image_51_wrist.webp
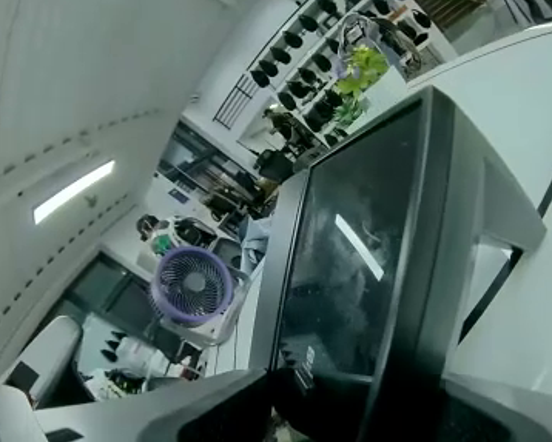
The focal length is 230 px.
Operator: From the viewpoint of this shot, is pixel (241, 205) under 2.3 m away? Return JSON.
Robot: {"estimate": false}
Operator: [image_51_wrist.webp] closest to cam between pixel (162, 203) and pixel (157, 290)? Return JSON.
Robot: {"estimate": "pixel (157, 290)"}
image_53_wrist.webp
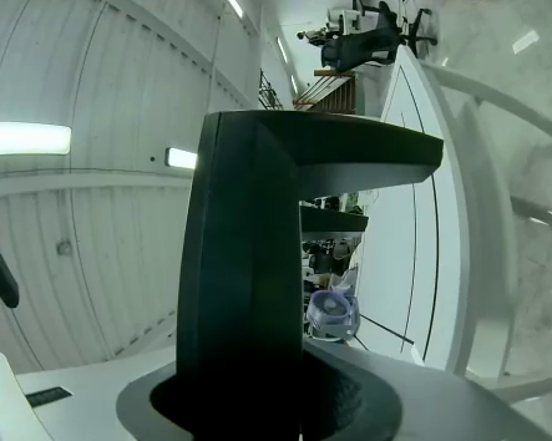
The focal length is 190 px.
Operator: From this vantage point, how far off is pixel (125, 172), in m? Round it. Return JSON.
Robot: {"estimate_m": 1.4}
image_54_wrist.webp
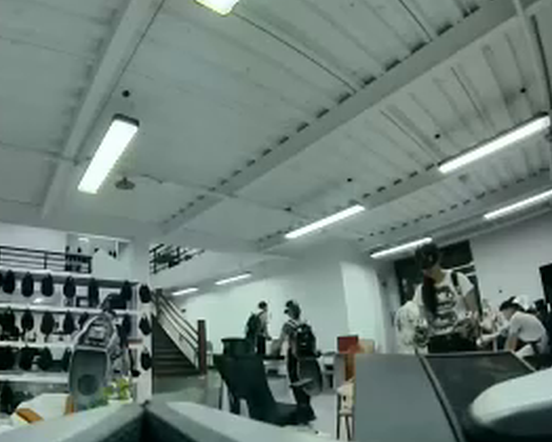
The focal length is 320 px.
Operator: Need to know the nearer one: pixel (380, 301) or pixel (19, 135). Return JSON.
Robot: {"estimate": "pixel (19, 135)"}
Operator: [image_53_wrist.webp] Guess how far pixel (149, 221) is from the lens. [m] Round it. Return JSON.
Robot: {"estimate_m": 1.9}
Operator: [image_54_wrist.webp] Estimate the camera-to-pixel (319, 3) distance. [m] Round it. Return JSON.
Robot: {"estimate_m": 1.9}
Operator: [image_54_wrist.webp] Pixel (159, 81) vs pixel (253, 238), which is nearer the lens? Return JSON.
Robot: {"estimate": "pixel (159, 81)"}
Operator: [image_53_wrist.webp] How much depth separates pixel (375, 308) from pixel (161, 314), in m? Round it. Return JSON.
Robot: {"estimate_m": 1.6}
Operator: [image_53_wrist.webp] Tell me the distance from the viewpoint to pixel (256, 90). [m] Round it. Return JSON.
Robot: {"estimate_m": 3.8}
